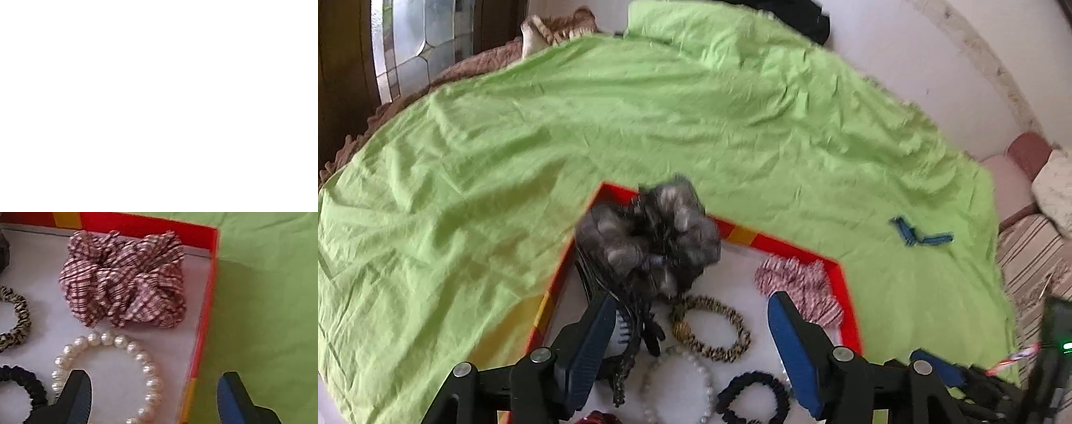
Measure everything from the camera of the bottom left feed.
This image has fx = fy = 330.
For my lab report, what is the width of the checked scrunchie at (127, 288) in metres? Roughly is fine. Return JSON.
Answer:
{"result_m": 0.08}
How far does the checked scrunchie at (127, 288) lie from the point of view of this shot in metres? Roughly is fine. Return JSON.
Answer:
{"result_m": 0.20}
